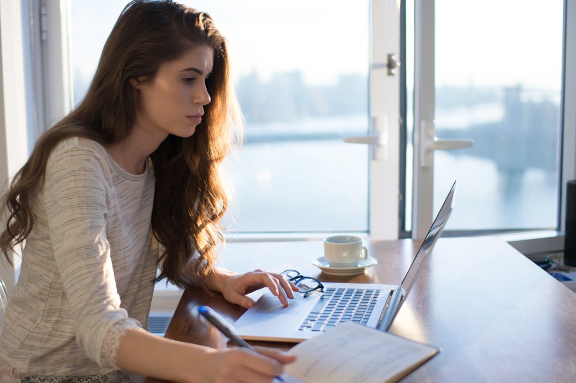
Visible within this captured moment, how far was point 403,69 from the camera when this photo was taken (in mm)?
2263

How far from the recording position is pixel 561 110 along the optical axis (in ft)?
7.70

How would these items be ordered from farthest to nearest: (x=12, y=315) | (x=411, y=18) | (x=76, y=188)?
(x=411, y=18) > (x=12, y=315) > (x=76, y=188)

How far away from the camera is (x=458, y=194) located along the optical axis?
7.81 ft

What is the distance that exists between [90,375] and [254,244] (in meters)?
0.65

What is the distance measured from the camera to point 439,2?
217 centimetres

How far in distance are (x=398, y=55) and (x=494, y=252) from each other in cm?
100

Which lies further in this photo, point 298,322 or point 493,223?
point 493,223

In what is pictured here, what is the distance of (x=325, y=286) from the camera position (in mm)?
1174

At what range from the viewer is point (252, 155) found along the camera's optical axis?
2336 millimetres

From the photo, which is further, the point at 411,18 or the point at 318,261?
the point at 411,18

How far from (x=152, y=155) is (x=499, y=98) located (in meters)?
1.50

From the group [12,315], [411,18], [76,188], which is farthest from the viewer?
[411,18]

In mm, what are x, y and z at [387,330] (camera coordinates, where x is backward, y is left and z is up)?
(-919, -156, -218)

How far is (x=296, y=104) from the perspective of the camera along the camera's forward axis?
2.31 metres

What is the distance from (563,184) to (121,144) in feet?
6.17

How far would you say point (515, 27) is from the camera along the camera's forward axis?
226 cm

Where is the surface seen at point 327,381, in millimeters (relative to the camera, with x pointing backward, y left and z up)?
(-706, -48, -229)

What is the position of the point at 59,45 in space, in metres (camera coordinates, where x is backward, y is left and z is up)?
(-2.21, 0.87, 0.56)

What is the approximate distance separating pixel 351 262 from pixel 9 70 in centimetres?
142

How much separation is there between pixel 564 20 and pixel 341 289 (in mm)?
1737

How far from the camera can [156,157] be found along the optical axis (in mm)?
1385
